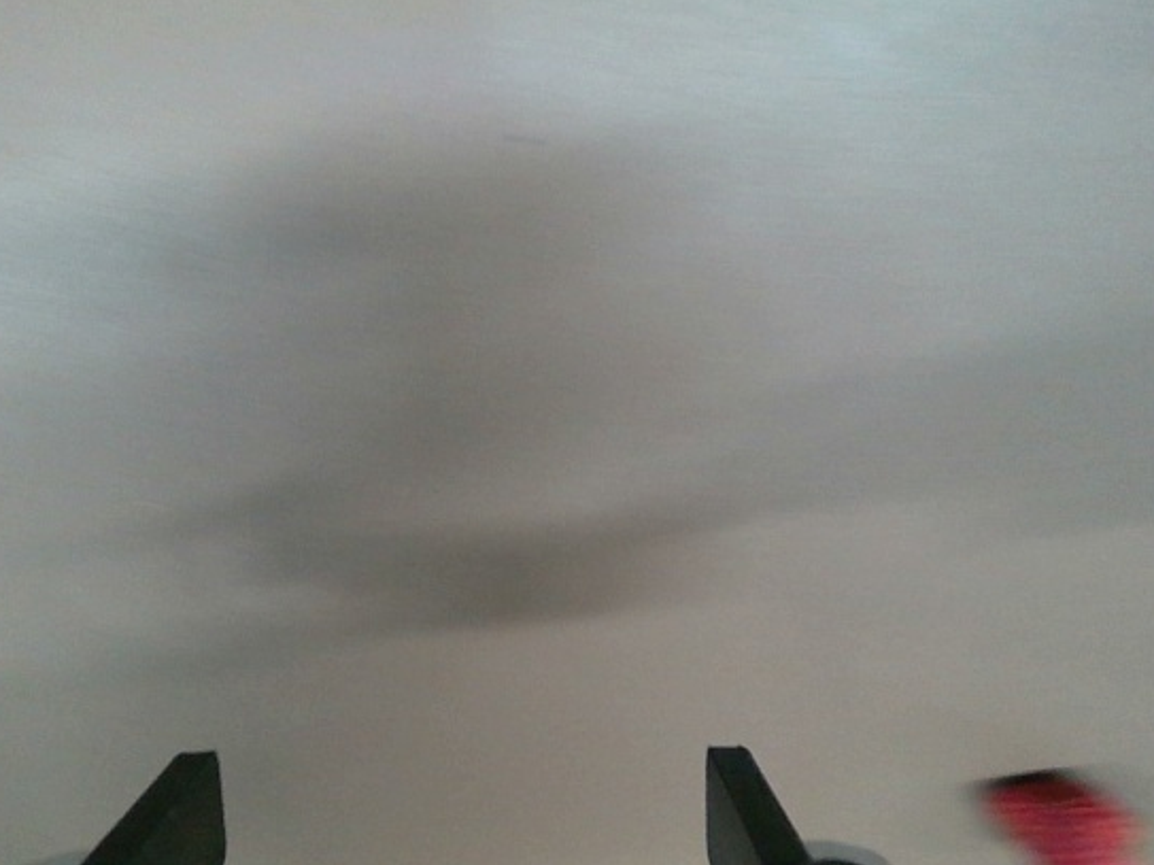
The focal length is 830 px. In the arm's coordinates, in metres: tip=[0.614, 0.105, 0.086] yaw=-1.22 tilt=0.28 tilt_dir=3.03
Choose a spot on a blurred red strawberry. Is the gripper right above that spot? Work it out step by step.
Blurred red strawberry: pixel (1061, 829)
Going straight down, the gripper lands at: (520, 546)
Error right in the image ≈ 0.166 m
Error up in the image ≈ -0.081 m
Image right, in the arm's axes = (cos(yaw), sin(yaw)) = (cos(-1.22), sin(-1.22)) = (0.344, -0.939)
Image up, in the arm's axes = (-sin(yaw), cos(yaw)) = (0.939, 0.344)
Move = error right × image right + error up × image up = 0.166 × (0.344, -0.939) + (-0.081) × (0.939, 0.344) = (-0.019, -0.184) m
New position = tip + move = (0.614, 0.105) + (-0.019, -0.184) = (0.595, -0.079) m
Distance to move = √((-0.019)² + (-0.184)²) = 0.185 m
Lined up (within 0.02 m)? 0.185 ≥ 0.02, so no
